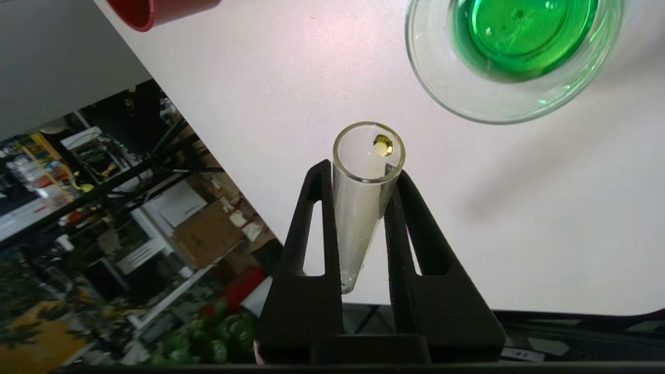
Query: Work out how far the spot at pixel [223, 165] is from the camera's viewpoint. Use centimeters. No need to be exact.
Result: 51
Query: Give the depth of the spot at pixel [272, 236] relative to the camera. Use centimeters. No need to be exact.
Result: 275
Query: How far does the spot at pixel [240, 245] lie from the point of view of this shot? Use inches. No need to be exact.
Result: 124
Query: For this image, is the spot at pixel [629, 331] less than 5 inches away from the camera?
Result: no
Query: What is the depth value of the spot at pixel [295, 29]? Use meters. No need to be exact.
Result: 0.28
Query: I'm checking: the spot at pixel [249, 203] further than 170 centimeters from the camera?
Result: yes
